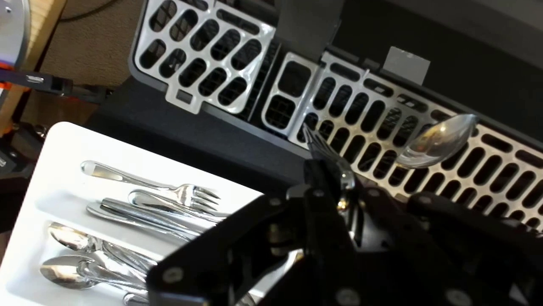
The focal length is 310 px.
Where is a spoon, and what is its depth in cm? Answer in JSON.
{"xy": [437, 143], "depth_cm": 17.1}
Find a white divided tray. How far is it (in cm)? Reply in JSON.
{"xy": [63, 145], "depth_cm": 32.6}
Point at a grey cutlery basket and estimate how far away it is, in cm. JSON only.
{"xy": [204, 63], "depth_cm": 22.2}
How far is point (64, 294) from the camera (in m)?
0.341
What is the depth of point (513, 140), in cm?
20.4
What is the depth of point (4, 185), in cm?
50.6
